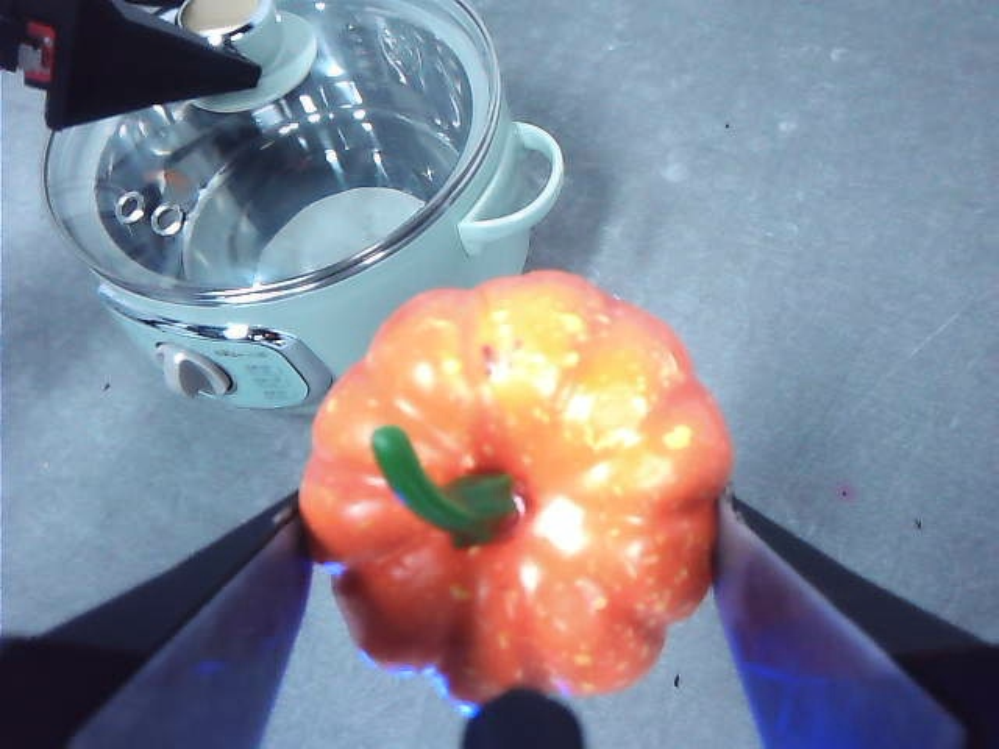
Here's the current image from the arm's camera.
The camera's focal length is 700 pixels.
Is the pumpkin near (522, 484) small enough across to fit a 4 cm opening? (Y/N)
N.
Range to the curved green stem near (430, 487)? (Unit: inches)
3.9 in.
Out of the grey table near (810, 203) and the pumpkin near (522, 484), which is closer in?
The pumpkin.
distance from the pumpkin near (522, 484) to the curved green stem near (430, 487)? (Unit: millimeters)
17 mm.
